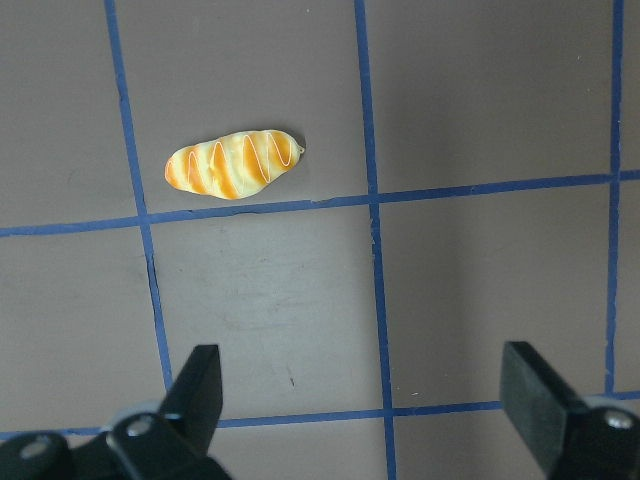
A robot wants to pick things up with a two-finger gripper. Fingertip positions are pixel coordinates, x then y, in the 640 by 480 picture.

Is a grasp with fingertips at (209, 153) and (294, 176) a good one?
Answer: No

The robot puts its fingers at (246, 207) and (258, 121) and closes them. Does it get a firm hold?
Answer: Yes

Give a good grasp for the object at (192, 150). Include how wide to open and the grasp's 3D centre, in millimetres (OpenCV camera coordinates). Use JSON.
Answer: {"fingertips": [[223, 126], [247, 206]], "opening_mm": 82, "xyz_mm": [-92, -71, 467]}

